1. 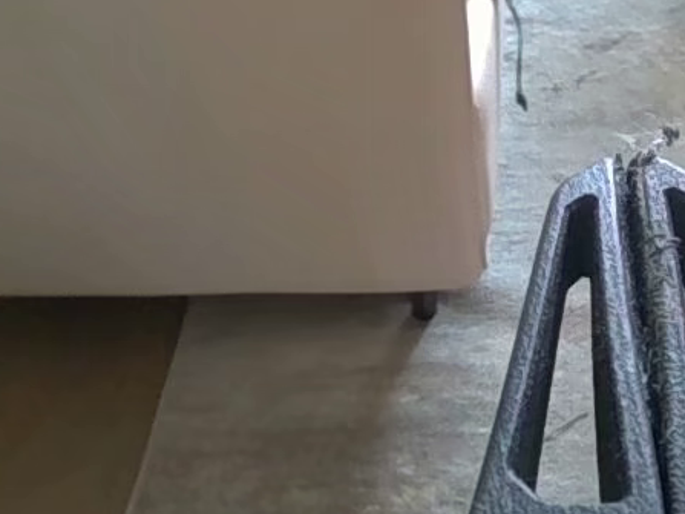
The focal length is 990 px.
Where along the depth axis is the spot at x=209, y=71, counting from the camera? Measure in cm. 100.6 cm
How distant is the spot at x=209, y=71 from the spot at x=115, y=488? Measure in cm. 58.3 cm
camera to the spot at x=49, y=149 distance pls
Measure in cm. 112.5 cm
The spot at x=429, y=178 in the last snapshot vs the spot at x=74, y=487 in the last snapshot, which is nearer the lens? the spot at x=429, y=178 in the last snapshot
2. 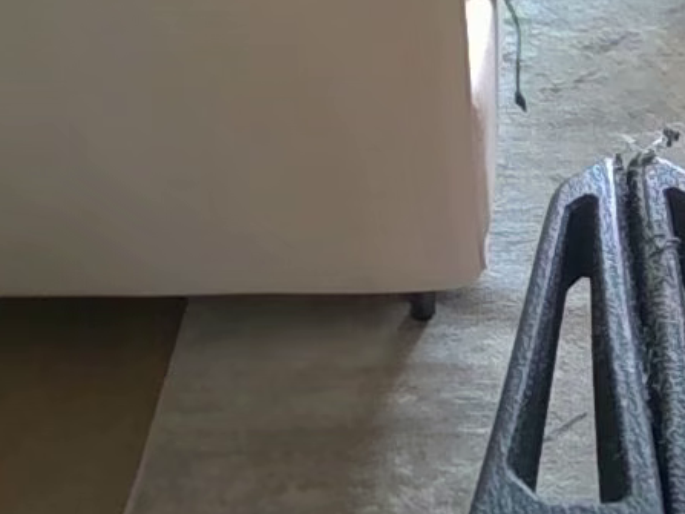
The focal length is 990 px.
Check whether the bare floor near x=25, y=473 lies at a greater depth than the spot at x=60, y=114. yes
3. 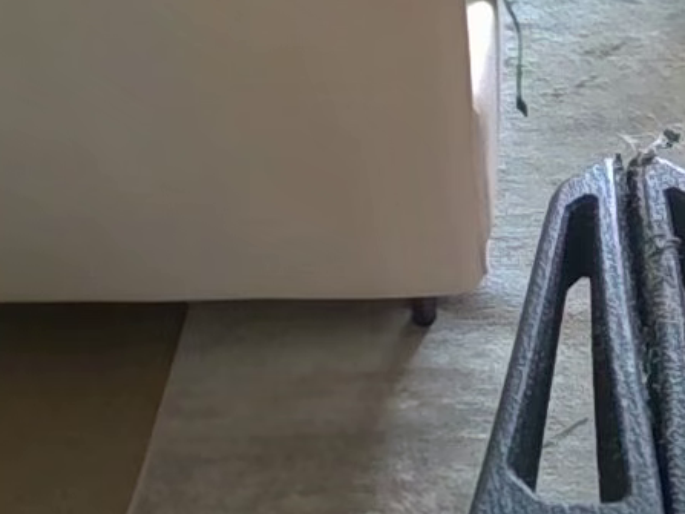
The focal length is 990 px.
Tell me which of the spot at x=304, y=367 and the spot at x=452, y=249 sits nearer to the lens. the spot at x=452, y=249
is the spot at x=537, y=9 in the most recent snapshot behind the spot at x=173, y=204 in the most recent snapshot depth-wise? yes
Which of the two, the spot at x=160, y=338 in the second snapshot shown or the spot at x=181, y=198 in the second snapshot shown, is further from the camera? the spot at x=160, y=338 in the second snapshot shown
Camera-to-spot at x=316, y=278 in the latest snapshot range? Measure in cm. 124.2 cm
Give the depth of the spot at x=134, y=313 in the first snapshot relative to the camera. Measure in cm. 149.2 cm
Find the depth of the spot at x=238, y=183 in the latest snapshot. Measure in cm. 112.4 cm
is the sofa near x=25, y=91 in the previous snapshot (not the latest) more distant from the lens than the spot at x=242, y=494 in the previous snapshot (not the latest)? no
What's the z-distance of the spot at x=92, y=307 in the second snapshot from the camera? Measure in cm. 151.5 cm
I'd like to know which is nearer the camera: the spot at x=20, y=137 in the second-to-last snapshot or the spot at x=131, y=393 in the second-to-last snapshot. the spot at x=20, y=137 in the second-to-last snapshot
